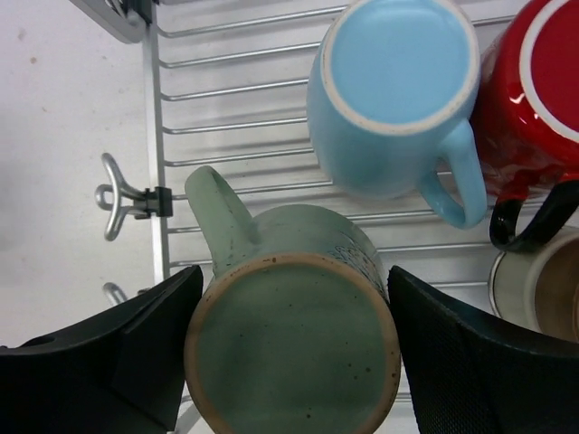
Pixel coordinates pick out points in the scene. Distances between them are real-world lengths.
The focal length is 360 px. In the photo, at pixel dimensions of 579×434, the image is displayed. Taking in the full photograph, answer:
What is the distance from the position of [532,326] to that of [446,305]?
115 millimetres

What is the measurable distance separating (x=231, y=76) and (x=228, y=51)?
0.069 feet

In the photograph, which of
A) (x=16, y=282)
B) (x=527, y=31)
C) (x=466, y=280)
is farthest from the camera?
(x=16, y=282)

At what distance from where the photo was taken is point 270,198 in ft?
0.939

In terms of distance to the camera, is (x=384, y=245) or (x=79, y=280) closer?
(x=384, y=245)

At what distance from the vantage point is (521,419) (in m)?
0.061

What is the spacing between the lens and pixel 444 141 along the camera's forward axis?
13.6cm

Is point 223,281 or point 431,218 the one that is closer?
point 223,281

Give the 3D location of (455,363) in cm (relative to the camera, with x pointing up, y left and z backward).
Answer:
(-3.2, -3.6, -8.1)

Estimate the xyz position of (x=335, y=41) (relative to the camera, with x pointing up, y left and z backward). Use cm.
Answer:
(6.8, -1.4, -13.2)

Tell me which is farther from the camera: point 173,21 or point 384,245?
point 173,21

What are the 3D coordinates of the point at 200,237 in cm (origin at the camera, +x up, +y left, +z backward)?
(-1.2, 8.0, -29.5)

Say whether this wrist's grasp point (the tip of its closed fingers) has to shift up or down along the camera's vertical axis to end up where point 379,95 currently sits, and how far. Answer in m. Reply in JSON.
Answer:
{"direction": "up", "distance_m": 0.064}

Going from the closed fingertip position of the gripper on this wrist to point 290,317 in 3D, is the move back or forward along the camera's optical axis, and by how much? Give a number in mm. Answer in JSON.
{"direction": "back", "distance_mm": 36}

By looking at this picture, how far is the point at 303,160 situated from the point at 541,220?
0.556ft

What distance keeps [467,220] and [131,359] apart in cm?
16.3

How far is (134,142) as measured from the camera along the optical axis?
0.305 m

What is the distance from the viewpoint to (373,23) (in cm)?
13.0

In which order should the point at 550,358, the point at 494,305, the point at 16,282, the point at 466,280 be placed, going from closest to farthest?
1. the point at 550,358
2. the point at 494,305
3. the point at 466,280
4. the point at 16,282

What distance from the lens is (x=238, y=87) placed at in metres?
0.292

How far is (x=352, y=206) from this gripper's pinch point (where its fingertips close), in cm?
13.8

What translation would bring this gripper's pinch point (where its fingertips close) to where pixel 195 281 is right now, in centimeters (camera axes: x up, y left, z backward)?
(-0.4, 3.6, 1.9)

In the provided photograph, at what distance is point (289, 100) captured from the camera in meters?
0.286

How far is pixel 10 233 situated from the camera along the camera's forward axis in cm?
32.0

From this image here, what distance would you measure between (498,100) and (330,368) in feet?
0.418

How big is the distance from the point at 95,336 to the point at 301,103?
24.7 centimetres

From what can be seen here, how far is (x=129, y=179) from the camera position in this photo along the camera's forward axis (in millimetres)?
305
